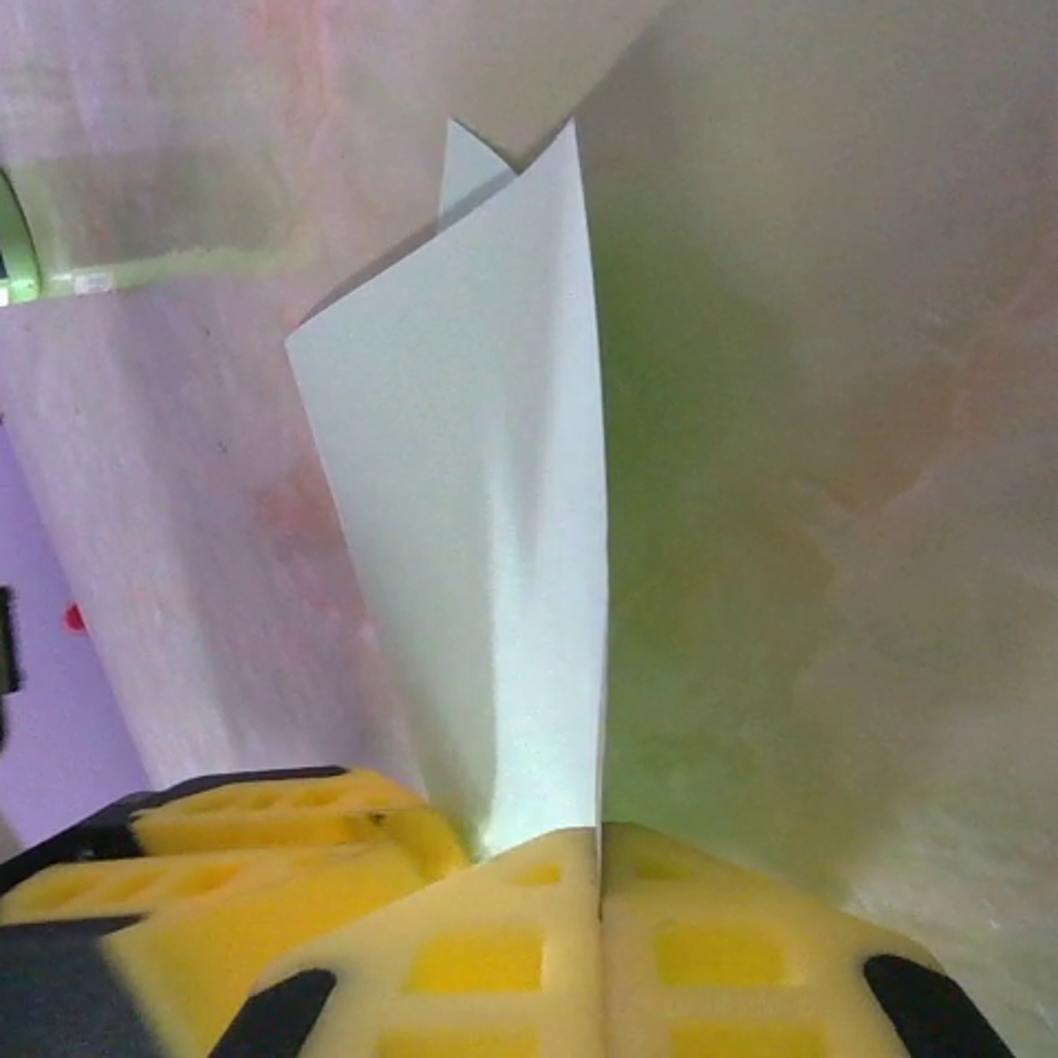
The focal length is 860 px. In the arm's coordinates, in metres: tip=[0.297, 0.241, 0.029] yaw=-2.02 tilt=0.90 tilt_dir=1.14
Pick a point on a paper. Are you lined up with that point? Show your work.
Paper: pixel (499, 508)
Where the gripper would land if lowered straight down: (706, 795)
Error right in the picture ≈ -0.037 m
Error up in the picture ≈ 0.026 m
Picture right, in the arm's axes = (cos(yaw), sin(yaw)) = (cos(-2.02), sin(-2.02)) = (-0.434, -0.901)
Picture up, in the arm's axes = (-sin(yaw), cos(yaw)) = (0.901, -0.434)
Move = error right * picture right + error up * picture up = -0.037 * (-0.434, -0.901) + 0.026 * (0.901, -0.434) = (0.039, 0.022) m
New position = tip + move = (0.297, 0.241) + (0.039, 0.022) = (0.336, 0.263) m
Length of the move = sqrt(0.039^2 + 0.022^2) = 0.045 m
Lined up (within 0.02 m)? 0.045 >= 0.02, so no
